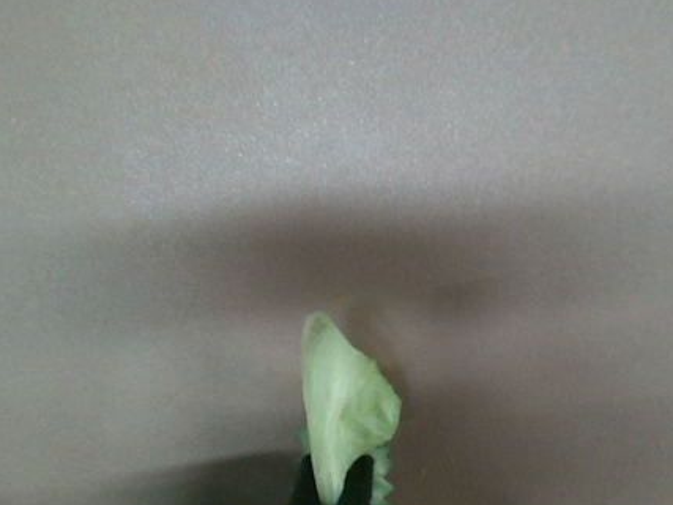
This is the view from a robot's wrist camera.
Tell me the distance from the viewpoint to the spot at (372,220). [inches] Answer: 6.1
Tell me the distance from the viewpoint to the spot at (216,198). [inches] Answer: 6.1
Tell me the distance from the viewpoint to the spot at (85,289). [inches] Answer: 6.3
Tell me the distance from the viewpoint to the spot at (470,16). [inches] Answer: 5.8
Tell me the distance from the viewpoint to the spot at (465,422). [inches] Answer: 6.2
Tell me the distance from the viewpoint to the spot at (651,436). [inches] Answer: 6.1
